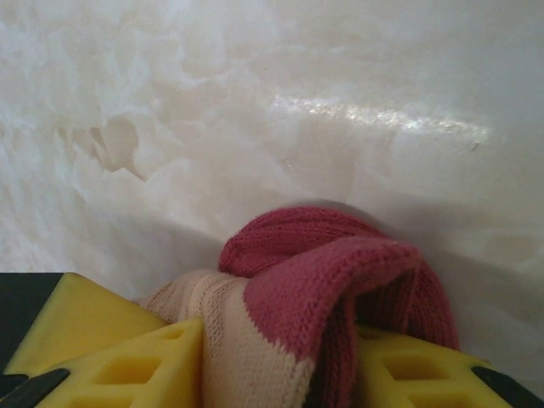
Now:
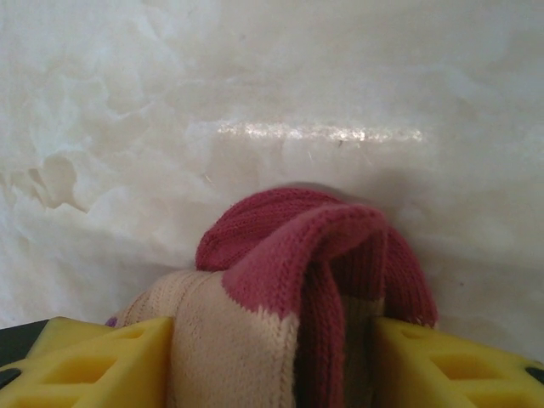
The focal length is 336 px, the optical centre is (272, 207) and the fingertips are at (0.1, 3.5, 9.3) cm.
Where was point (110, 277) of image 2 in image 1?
[163, 252]
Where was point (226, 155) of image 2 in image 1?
[316, 140]
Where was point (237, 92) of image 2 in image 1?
[344, 66]
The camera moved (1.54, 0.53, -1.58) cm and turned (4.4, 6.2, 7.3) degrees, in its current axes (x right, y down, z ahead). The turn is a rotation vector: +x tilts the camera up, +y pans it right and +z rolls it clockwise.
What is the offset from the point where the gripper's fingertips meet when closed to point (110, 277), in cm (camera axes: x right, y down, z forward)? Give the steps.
In image 1: (163, 252)
Lens distortion: small
With the camera's turn undone = (163, 252) rotated by (-4.4, -6.2, -7.3) degrees = (128, 298)
Disparity in y = 298 - 277 = 21 px
Pixels from centre = 298 - 207 = 91 px
Depth = (focal length · move down - pixels from centre · move ahead) / disparity = (336 · 0.53 - 91 · (-1.58)) / 21 = (178.08 - (-143.78)) / 21 = 321.86 / 21 = 15.3 cm
Right of the camera = (x - centre x) · depth / focal length = (110 - 272) · 15.3 / 336 = -7.4 cm
Down from the camera = (y - centre y) · depth / focal length = (277 - 207) · 15.3 / 336 = 3.2 cm
From the fingertips = (right, down, depth) - fingertips = (-7.4, 3.2, 15.3) - (0.1, 3.5, 9.3) = (-7.5, -0.3, 6.0) cm
Between the fingers? no
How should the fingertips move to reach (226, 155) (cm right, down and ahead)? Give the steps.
In image 1: (316, 140)
Lens distortion: small
With the camera's turn undone = (316, 140) rotated by (-4.4, -6.2, -7.3) degrees = (272, 164)
Disparity in x = 272 - 226 = 46 px
Pixels from centre = 272 - 272 = 0 px
Depth = (focal length · move right - pixels from centre · move ahead) / disparity = (336 · 1.54 - 0 · (-1.58)) / 46 = (517.44 - 0) / 46 = 517.44 / 46 = 11.2 cm
Right of the camera = (x - centre x) · depth / focal length = (226 - 272) · 11.2 / 336 = -1.5 cm
Down from the camera = (y - centre y) · depth / focal length = (155 - 207) · 11.2 / 336 = -1.7 cm
From the fingertips = (right, down, depth) - fingertips = (-1.5, -1.7, 11.2) - (0.1, 3.5, 9.3) = (-1.6, -5.2, 1.9) cm
Between the fingers? no
